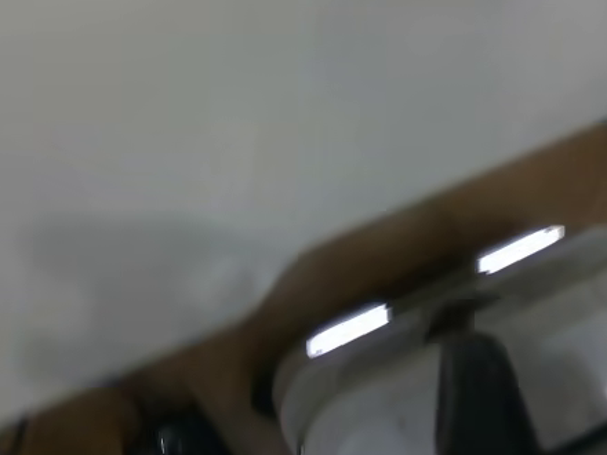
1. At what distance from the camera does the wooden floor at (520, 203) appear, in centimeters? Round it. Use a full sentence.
The estimated depth of the wooden floor at (520, 203) from the camera is 161 cm.
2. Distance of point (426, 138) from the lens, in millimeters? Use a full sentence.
From the viewpoint of this photo, point (426, 138) is 548 mm away.
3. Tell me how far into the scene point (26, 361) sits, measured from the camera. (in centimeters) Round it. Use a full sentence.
The distance between the lens and point (26, 361) is 50 cm.
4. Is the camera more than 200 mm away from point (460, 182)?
yes
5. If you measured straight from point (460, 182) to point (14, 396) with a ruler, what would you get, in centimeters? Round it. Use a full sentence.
A straight line from point (460, 182) to point (14, 396) would be 30 cm long.
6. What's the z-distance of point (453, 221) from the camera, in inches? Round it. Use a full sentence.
The distance from the camera to point (453, 221) is 62 in.
